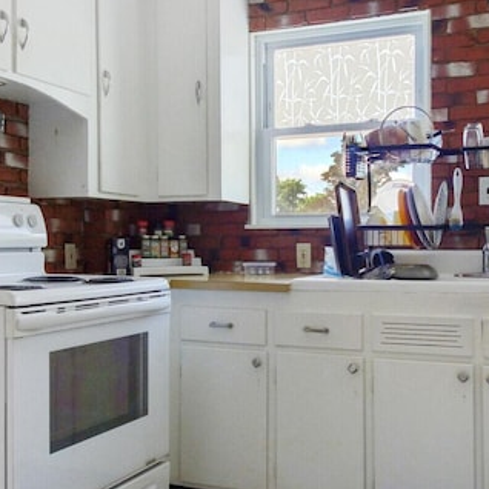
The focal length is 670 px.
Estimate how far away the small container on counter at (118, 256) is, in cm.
300.4
